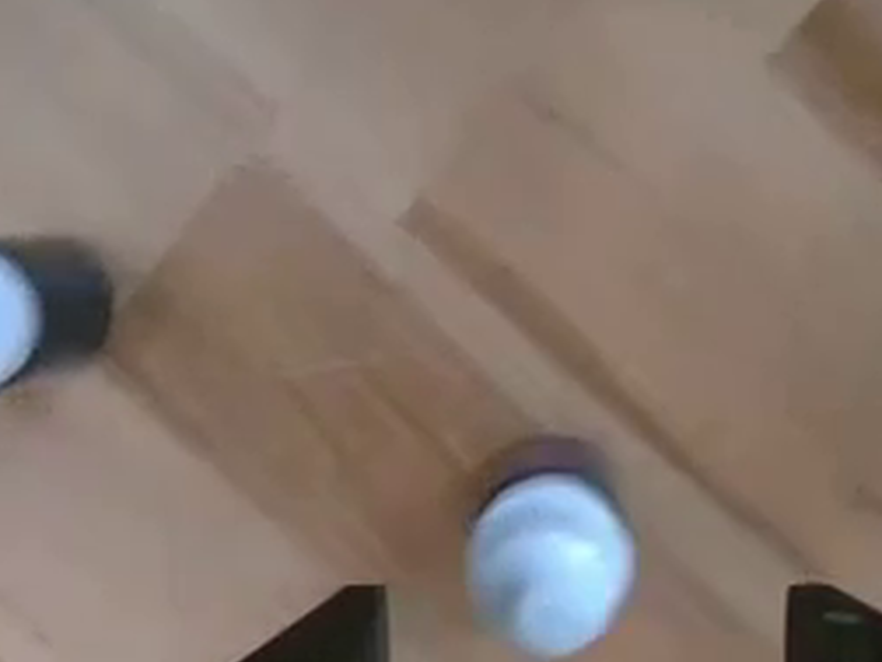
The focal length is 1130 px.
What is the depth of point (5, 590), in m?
0.163
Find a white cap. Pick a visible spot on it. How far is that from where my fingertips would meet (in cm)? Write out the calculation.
Where the fingertips would meet: at (600, 632), depth: about 10.9 cm
White cap: at (554, 548), depth: about 11.6 cm
Ahead = object depth - fingertip depth = 11.6 - 10.9 = 0.7 cm
Right of the fingertips: about -0.4 cm
Down from the fingertips: about -0.7 cm
Straight-line distance = sqrt(ahead^2 + right^2 + down^2) = sqrt(0.7^2 + (-0.4)^2 + (-0.7)^2) = 1.1 cm
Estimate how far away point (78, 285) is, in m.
0.147
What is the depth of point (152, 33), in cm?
14.7
